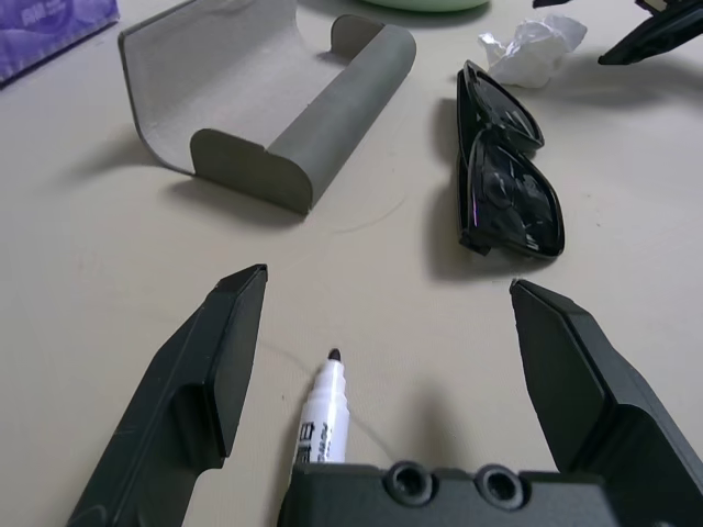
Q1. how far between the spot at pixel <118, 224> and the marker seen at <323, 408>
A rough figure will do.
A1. 0.12 meters

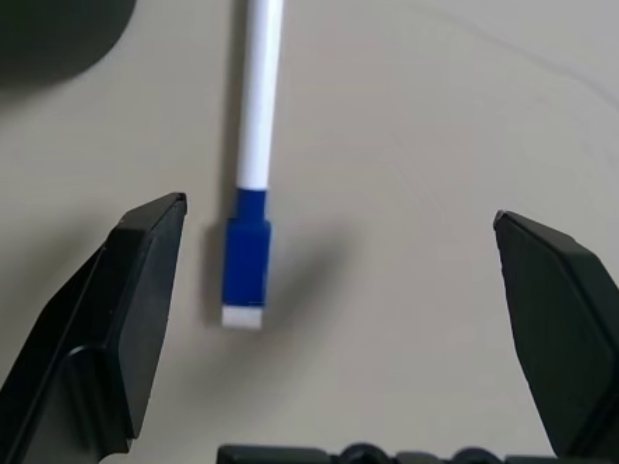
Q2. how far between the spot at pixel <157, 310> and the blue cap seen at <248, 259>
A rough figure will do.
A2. 0.06 meters

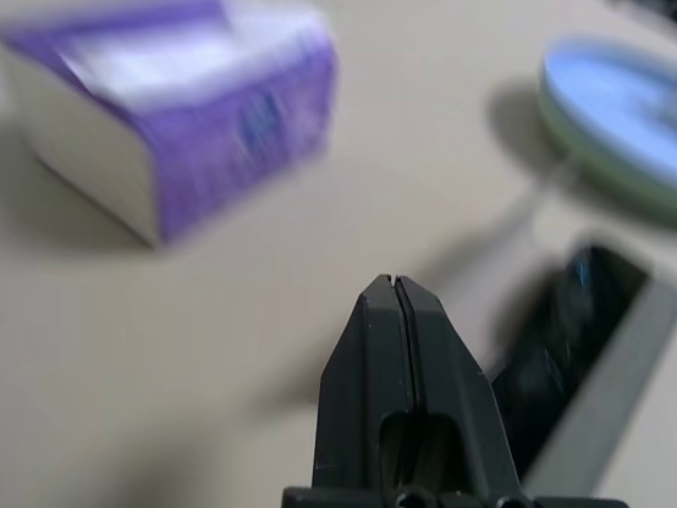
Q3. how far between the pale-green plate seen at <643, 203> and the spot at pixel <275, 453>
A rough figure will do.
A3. 0.27 meters

